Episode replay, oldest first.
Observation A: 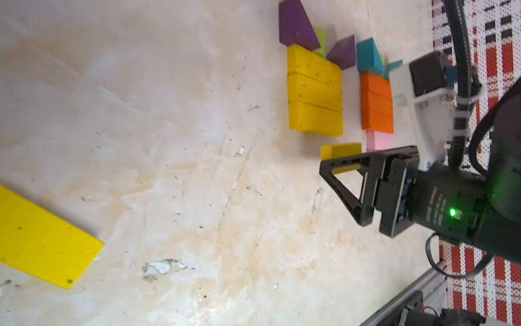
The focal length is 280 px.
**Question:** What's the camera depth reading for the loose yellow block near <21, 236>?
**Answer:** Approximately 180mm.

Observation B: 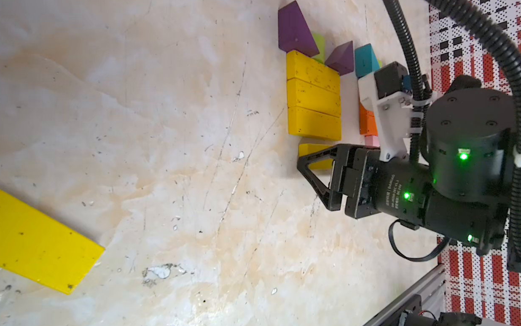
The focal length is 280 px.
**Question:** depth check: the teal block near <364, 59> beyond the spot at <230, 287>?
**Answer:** yep

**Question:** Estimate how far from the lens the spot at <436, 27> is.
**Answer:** 725mm.

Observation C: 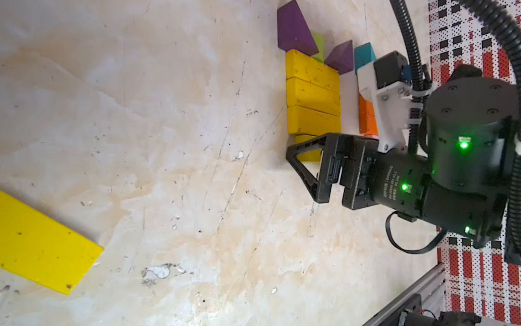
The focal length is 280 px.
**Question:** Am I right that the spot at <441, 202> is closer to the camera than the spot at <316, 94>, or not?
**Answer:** yep

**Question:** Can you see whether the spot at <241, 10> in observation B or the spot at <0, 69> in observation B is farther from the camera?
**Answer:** The spot at <241, 10> in observation B is more distant.

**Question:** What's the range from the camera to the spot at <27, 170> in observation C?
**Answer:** I'd estimate 196mm.

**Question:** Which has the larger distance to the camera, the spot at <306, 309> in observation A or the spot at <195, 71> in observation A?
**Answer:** Probably the spot at <306, 309> in observation A.

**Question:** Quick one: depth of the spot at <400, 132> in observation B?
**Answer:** Looks like 273mm.

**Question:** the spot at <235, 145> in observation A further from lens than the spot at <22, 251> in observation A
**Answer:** yep

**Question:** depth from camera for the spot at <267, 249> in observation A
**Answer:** Close to 299mm.

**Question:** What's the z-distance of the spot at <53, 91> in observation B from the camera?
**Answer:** Somewhere near 206mm.

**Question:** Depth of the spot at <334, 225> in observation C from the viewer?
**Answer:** Estimated at 378mm.

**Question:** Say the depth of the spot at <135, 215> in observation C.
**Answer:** About 227mm from the camera.

